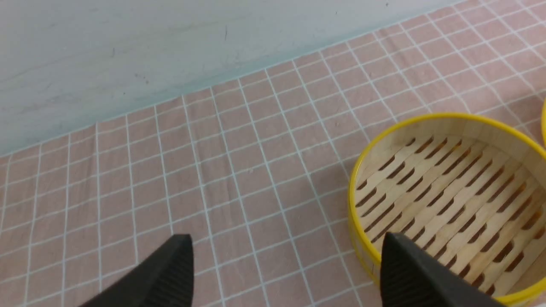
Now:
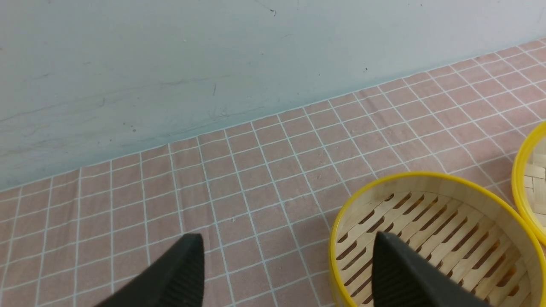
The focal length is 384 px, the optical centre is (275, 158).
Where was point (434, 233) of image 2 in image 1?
[457, 176]
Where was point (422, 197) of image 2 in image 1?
[445, 140]
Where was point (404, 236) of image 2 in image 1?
[425, 183]
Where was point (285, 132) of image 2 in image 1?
[300, 78]
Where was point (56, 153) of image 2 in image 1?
[70, 109]
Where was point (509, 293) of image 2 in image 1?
[534, 236]
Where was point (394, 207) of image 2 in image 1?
[415, 152]
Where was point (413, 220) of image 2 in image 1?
[435, 164]
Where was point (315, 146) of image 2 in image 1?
[332, 92]
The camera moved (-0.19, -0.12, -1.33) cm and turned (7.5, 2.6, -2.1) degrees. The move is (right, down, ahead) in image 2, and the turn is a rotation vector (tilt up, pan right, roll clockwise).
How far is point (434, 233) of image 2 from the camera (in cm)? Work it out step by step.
Match in image 1: (457, 176)
Lens distortion: small
Without the rotation = (457, 176) rotated by (-7.5, -2.6, 2.1) degrees = (437, 232)
Parallax in x = 437 - 434 = 3 px, too small to triangulate
Depth by eye ≈ 47.8 cm
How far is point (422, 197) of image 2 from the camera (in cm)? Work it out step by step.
Match in image 1: (445, 140)
Lens distortion: small
Without the rotation = (445, 140) rotated by (-7.5, -2.6, 2.1) degrees = (425, 196)
Parallax in x = 425 - 422 = 3 px, too small to triangulate
Depth by eye ≈ 50.4 cm
